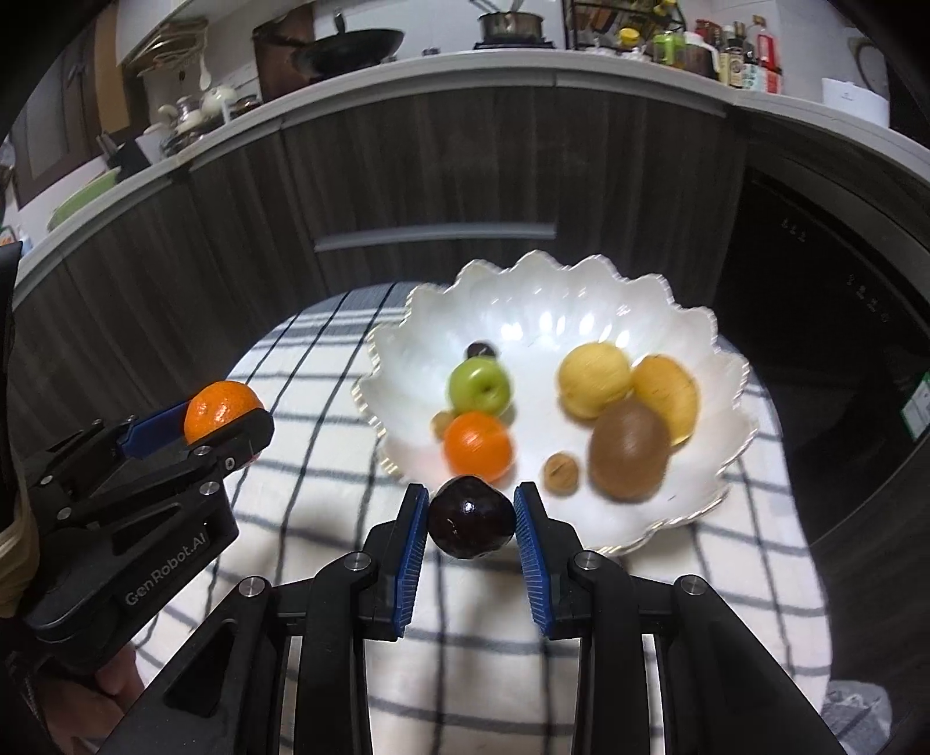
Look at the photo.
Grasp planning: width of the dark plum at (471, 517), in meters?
0.03 m.

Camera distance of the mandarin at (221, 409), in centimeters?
13 cm.

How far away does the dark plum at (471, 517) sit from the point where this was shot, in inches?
4 in.

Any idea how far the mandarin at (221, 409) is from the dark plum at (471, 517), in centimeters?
12 cm.

